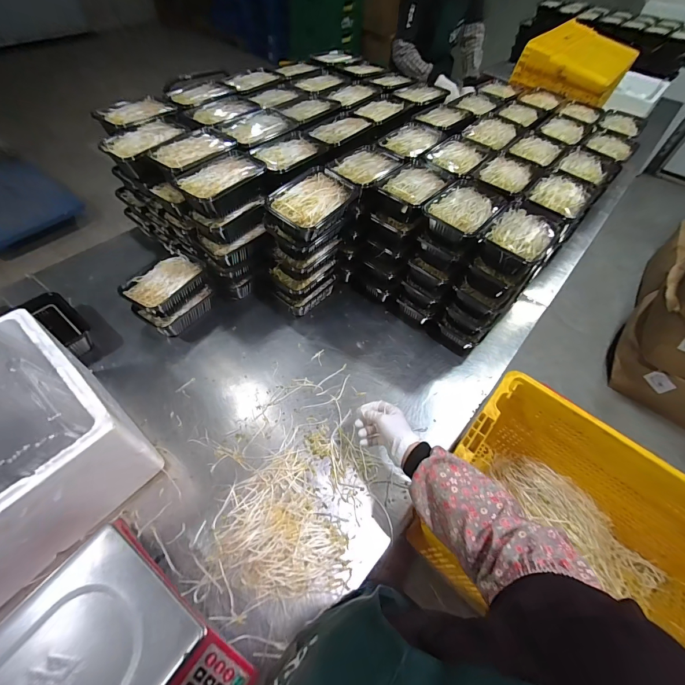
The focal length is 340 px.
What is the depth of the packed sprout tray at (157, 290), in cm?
80.6
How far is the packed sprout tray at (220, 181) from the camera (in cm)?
74.1
